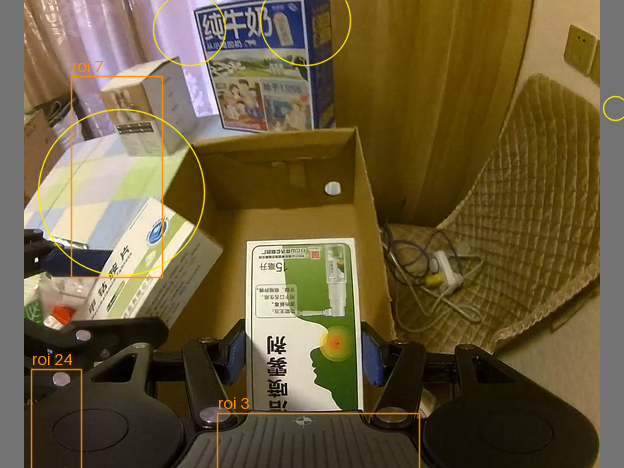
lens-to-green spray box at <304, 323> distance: 12.4 cm
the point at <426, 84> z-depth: 60.2 cm
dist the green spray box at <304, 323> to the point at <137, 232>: 11.7 cm
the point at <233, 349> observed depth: 10.4 cm
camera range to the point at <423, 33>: 50.7 cm
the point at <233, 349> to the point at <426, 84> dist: 69.8 cm
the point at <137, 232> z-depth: 16.3 cm
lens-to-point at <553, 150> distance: 41.8 cm
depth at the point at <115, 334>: 11.0 cm
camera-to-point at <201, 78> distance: 134.6 cm
